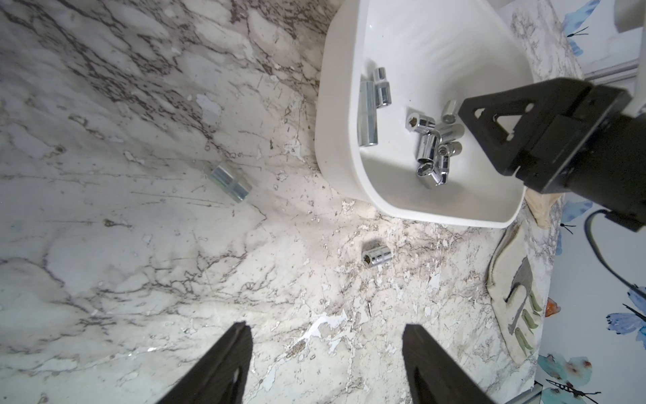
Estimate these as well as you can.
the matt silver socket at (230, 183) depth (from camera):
14.1 centimetres
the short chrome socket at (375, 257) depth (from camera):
21.8 centimetres
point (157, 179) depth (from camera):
13.1 centimetres
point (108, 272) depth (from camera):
12.4 centimetres
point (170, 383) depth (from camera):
14.4 centimetres
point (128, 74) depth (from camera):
12.1 centimetres
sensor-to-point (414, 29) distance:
19.9 centimetres
